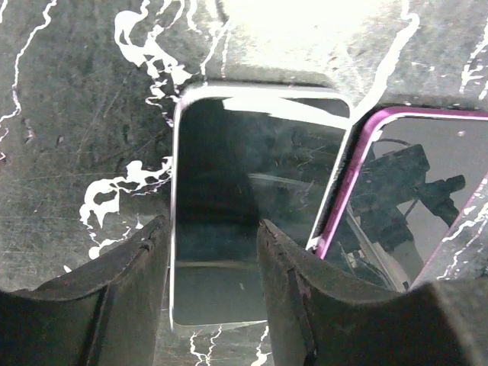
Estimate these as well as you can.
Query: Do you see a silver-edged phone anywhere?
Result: Yes
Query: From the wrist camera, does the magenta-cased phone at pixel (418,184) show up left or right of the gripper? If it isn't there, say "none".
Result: Right
